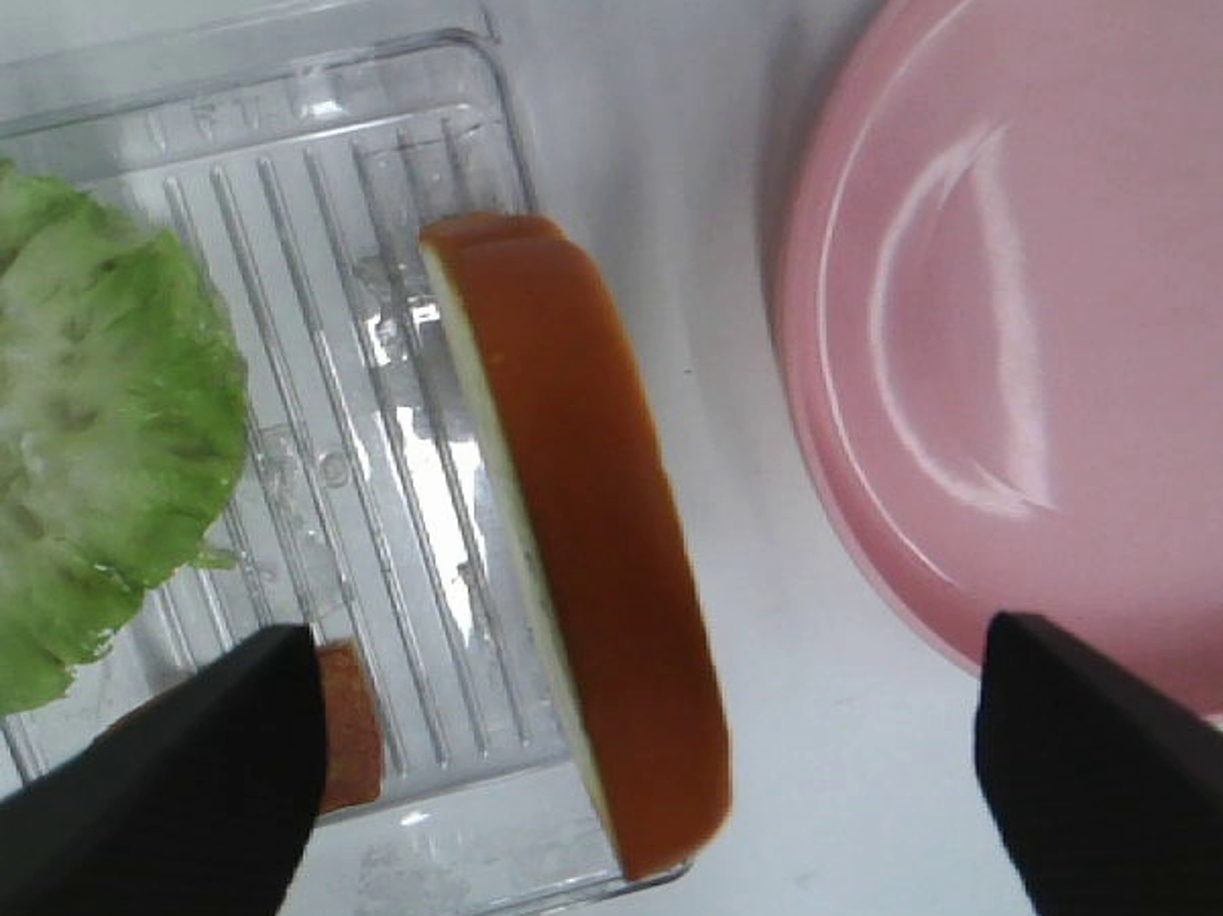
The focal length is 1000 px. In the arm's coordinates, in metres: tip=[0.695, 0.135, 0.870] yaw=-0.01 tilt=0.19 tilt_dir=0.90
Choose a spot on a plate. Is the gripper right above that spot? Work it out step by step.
Plate: pixel (1042, 267)
Going straight down, the gripper lands at: (645, 683)
Error right in the picture ≈ 0.121 m
Error up in the picture ≈ 0.042 m
Picture right, in the arm's axes = (cos(yaw), sin(yaw)) = (cos(-0.01), sin(-0.01)) = (1.000, -0.010)
Picture up, in the arm's axes = (-sin(yaw), cos(yaw)) = (0.010, 1.000)
Move = error right × picture right + error up × picture up = 0.121 × (1.000, -0.010) + 0.042 × (0.010, 1.000) = (0.121, 0.041) m
New position = tip + move = (0.695, 0.135) + (0.121, 0.041) = (0.816, 0.176) m
Length of the move = √(0.121² + 0.041²) = 0.128 m
Lined up (within 0.02 m)? 0.128 ≥ 0.02, so no
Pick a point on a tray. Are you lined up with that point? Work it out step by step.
Tray: pixel (296, 135)
Going straight down, the gripper lands at: (645, 683)
Error right in the picture ≈ -0.066 m
Error up in the picture ≈ 0.071 m
Picture right, in the arm's axes = (cos(yaw), sin(yaw)) = (cos(-0.01), sin(-0.01)) = (1.000, -0.010)
Picture up, in the arm's axes = (-sin(yaw), cos(yaw)) = (0.010, 1.000)
Move = error right × picture right + error up × picture up = -0.066 × (1.000, -0.010) + 0.071 × (0.010, 1.000) = (-0.065, 0.072) m
New position = tip + move = (0.695, 0.135) + (-0.065, 0.072) = (0.630, 0.207) m
Length of the move = √((-0.065)² + 0.072²) = 0.097 m
Lined up (within 0.02 m)? 0.097 ≥ 0.02, so no
